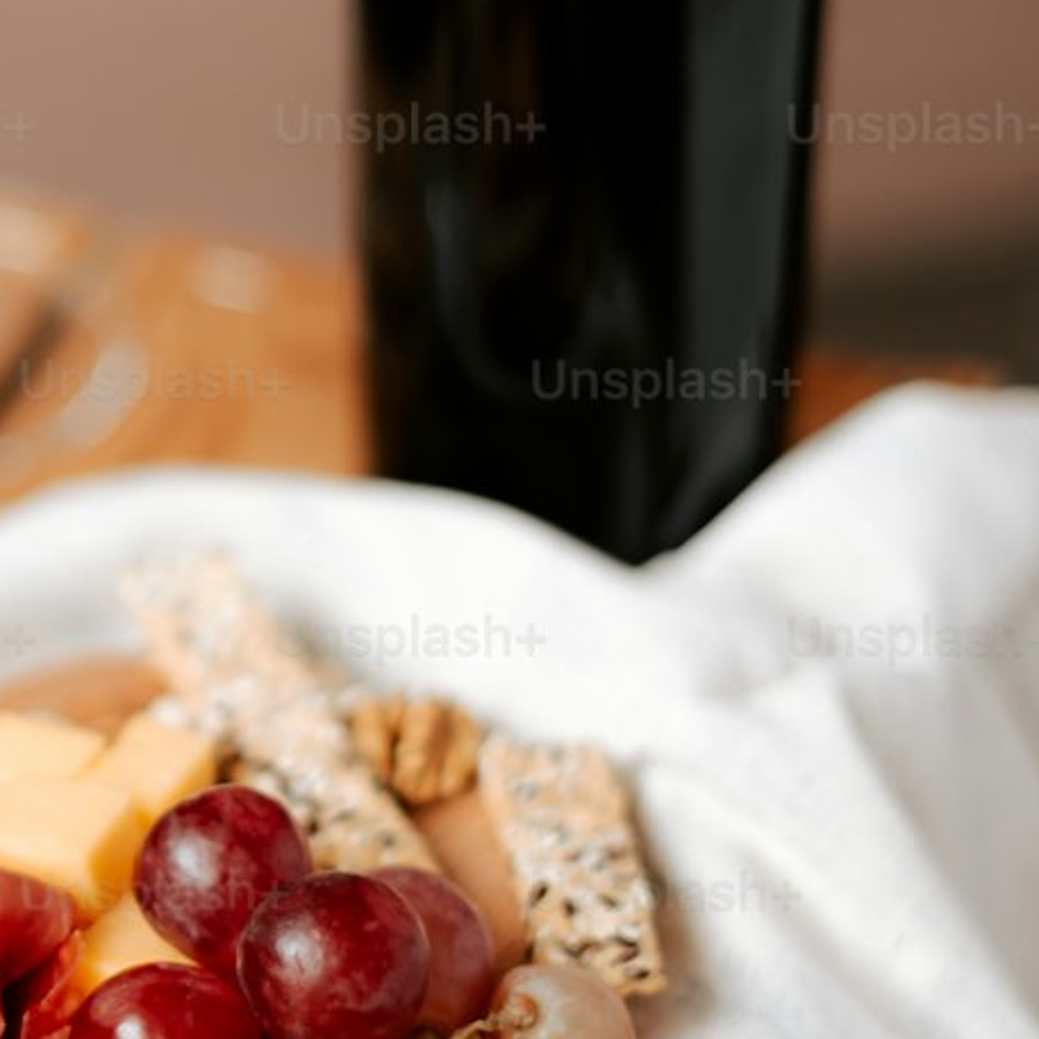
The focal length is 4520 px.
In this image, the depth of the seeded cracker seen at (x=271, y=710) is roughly 67.5 cm.
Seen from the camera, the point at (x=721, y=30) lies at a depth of 70.0 cm.
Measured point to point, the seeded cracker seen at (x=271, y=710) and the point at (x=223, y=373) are 17.6 cm apart.
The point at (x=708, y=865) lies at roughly 67.3 cm from the camera.
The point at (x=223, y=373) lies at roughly 84.2 cm from the camera.
